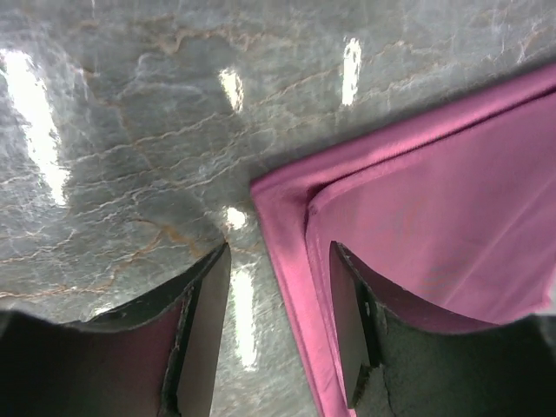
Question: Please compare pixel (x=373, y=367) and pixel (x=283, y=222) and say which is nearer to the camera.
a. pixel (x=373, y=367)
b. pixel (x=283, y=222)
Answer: a

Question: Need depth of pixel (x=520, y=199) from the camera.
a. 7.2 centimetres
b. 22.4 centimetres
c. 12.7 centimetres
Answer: b

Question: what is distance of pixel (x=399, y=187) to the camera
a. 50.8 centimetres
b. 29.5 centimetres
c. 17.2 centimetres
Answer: c

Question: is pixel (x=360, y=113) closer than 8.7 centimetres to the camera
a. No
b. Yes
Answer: a

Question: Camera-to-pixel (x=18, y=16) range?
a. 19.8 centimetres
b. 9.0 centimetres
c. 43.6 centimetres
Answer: b

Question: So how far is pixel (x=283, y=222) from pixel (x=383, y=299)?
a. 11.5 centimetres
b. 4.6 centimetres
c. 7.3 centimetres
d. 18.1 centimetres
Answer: c

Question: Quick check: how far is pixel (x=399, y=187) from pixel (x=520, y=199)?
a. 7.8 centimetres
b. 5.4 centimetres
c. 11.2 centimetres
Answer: c

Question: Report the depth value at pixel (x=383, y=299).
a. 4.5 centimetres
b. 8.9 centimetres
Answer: b

